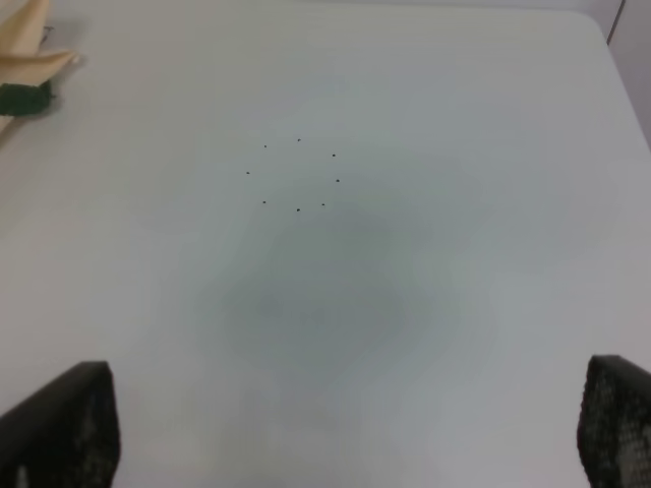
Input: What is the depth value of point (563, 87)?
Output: 60.5 centimetres
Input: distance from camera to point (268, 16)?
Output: 66.1 centimetres
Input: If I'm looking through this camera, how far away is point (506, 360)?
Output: 40.2 centimetres
